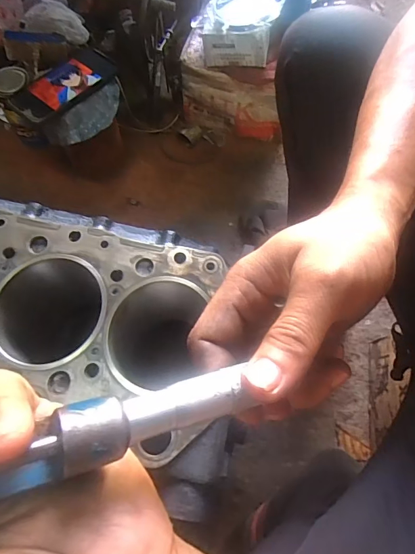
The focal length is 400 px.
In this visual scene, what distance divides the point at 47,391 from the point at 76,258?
0.117 meters

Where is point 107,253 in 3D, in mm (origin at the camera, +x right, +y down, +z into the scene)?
(-98, -27, 389)

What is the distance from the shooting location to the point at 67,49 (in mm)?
632

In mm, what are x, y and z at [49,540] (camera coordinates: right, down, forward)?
(-52, 83, 149)

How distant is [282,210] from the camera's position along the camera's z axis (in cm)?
72.7

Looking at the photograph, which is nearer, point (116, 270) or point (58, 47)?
point (116, 270)

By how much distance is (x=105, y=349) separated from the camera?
1.189ft

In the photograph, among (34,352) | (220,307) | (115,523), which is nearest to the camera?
(115,523)

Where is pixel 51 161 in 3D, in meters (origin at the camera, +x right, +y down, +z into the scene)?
(-0.314, -0.239, 0.770)

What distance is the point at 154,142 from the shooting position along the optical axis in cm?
77.9

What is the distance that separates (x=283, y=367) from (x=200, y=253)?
0.775 ft

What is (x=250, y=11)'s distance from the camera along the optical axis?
0.577m

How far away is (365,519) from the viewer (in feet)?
1.029

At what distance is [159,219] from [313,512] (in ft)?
1.615

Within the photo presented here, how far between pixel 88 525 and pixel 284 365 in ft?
0.286

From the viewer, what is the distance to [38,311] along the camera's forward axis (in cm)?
51.0

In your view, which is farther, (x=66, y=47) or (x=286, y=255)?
(x=66, y=47)

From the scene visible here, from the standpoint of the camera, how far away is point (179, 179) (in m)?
0.765

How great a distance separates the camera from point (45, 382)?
1.158 ft

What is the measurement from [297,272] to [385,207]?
0.072 meters

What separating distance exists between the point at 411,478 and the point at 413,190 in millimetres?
215

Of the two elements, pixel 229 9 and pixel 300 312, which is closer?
pixel 300 312

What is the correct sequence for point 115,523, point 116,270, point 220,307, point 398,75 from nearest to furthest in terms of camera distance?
point 115,523, point 220,307, point 398,75, point 116,270
